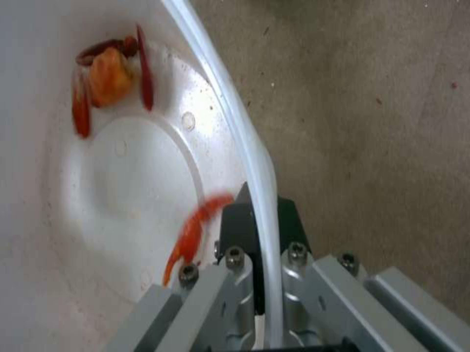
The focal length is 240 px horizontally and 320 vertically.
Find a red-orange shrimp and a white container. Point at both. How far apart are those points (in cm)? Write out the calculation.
Red-orange shrimp: at (186, 246), depth ~ 19.3 cm
White container: at (95, 208), depth ~ 20.5 cm
Gap in the image plane ~ 8.4 cm
Depth gap = 20.5 - 19.3 = 1.2 cm
Distance = sqrt(gap in the image plane**2 + depth gap**2) = sqrt(8.4**2 + 1.2**2) = 8.5 cm
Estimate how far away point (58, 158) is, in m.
0.201
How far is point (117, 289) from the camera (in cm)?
20.6
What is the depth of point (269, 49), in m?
0.708
